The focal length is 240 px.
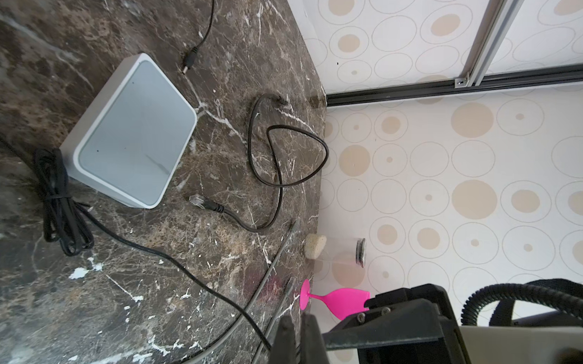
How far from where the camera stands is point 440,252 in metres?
0.655

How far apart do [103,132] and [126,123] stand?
0.058 feet

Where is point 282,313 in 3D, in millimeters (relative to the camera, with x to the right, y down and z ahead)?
(-20, 266, 498)

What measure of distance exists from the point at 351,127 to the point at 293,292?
1.809 feet

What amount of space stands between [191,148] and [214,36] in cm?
14.1

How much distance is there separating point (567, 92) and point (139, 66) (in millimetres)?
990

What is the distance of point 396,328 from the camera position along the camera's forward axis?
0.412ft

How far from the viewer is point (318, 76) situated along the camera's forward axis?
2.365 ft

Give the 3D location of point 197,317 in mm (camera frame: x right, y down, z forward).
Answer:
(-112, 151, 276)

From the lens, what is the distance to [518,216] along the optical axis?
61.0 centimetres

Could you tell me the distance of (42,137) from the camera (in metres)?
0.157

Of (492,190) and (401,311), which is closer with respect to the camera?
(401,311)

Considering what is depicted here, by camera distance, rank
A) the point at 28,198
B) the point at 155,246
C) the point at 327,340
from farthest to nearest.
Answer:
1. the point at 155,246
2. the point at 28,198
3. the point at 327,340

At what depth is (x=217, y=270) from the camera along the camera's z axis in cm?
30.9

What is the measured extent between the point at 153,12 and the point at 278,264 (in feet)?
1.335

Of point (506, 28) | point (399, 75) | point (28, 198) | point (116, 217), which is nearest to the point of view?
point (28, 198)

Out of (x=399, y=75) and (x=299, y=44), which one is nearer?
(x=299, y=44)

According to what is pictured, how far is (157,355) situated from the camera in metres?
0.229

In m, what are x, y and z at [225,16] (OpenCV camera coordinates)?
(-0.088, -0.204, 0.324)

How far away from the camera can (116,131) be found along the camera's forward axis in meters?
0.177

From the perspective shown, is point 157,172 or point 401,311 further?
point 157,172

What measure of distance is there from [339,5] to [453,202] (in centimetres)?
57.1

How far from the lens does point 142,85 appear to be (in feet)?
0.639
